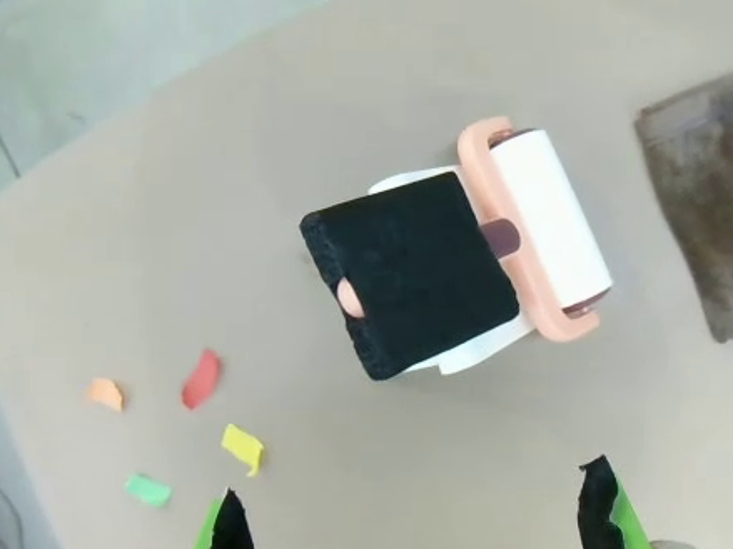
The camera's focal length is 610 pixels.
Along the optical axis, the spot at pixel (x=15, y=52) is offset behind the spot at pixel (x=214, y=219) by one hundred eight centimetres.
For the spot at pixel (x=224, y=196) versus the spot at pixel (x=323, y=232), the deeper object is the spot at pixel (x=224, y=196).
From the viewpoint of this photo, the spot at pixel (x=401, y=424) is forty centimetres away.
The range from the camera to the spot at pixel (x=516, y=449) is thirty-nine centimetres.
